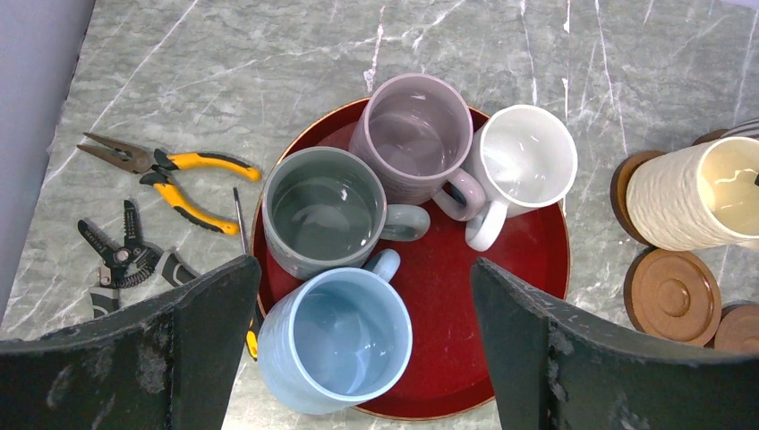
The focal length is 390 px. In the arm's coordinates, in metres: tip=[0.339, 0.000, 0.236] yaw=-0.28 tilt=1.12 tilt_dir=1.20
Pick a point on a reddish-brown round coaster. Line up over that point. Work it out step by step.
Reddish-brown round coaster: at (673, 302)
Going straight down, the gripper lands at: (336, 283)
Gap right in the picture: about 0.366 m
Gap up in the picture: about -0.011 m
Picture right, in the arm's axes = (cos(yaw), sin(yaw)) = (cos(-0.28), sin(-0.28)) = (0.961, -0.276)
Picture up, in the arm's axes = (-sin(yaw), cos(yaw)) = (0.276, 0.961)
Move = gap right * picture right + gap up * picture up = 0.366 * (0.961, -0.276) + (-0.011) * (0.276, 0.961) = (0.349, -0.112) m
Goal = tip + move = (0.339, 0.000) + (0.349, -0.112) = (0.688, -0.112) m
Length of the move = sqrt(0.349^2 + (-0.112)^2) = 0.367 m
Lined up already (within 0.02 m)? 0.367 >= 0.02, so no
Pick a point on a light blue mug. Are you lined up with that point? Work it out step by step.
Light blue mug: at (336, 329)
Going straight down, the gripper lands at: (336, 283)
Gap right in the picture: about 0.004 m
Gap up in the picture: about -0.037 m
Picture right, in the arm's axes = (cos(yaw), sin(yaw)) = (cos(-0.28), sin(-0.28)) = (0.961, -0.276)
Picture up, in the arm's axes = (-sin(yaw), cos(yaw)) = (0.276, 0.961)
Move = gap right * picture right + gap up * picture up = 0.004 * (0.961, -0.276) + (-0.037) * (0.276, 0.961) = (-0.006, -0.037) m
Goal = tip + move = (0.339, 0.000) + (-0.006, -0.037) = (0.333, -0.037) m
Length of the move = sqrt((-0.006)^2 + (-0.037)^2) = 0.037 m
Lined up (within 0.02 m)? 0.037 >= 0.02, so no
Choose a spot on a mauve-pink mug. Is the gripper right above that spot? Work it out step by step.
Mauve-pink mug: at (412, 134)
Going straight down, the gripper lands at: (336, 283)
Gap right in the picture: about 0.075 m
Gap up in the picture: about 0.152 m
Picture right, in the arm's axes = (cos(yaw), sin(yaw)) = (cos(-0.28), sin(-0.28)) = (0.961, -0.276)
Picture up, in the arm's axes = (-sin(yaw), cos(yaw)) = (0.276, 0.961)
Move = gap right * picture right + gap up * picture up = 0.075 * (0.961, -0.276) + 0.152 * (0.276, 0.961) = (0.114, 0.125) m
Goal = tip + move = (0.339, 0.000) + (0.114, 0.125) = (0.453, 0.125) m
Length of the move = sqrt(0.114^2 + 0.125^2) = 0.169 m
Lined up (within 0.02 m)? 0.169 >= 0.02, so no
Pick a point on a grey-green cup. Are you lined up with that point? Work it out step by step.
Grey-green cup: at (328, 212)
Going straight down, the gripper lands at: (336, 283)
Gap right in the picture: about -0.006 m
Gap up in the picture: about 0.069 m
Picture right, in the arm's axes = (cos(yaw), sin(yaw)) = (cos(-0.28), sin(-0.28)) = (0.961, -0.276)
Picture up, in the arm's axes = (-sin(yaw), cos(yaw)) = (0.276, 0.961)
Move = gap right * picture right + gap up * picture up = -0.006 * (0.961, -0.276) + 0.069 * (0.276, 0.961) = (0.013, 0.068) m
Goal = tip + move = (0.339, 0.000) + (0.013, 0.068) = (0.352, 0.068) m
Length of the move = sqrt(0.013^2 + 0.068^2) = 0.069 m
Lined up (within 0.02 m)? 0.069 >= 0.02, so no
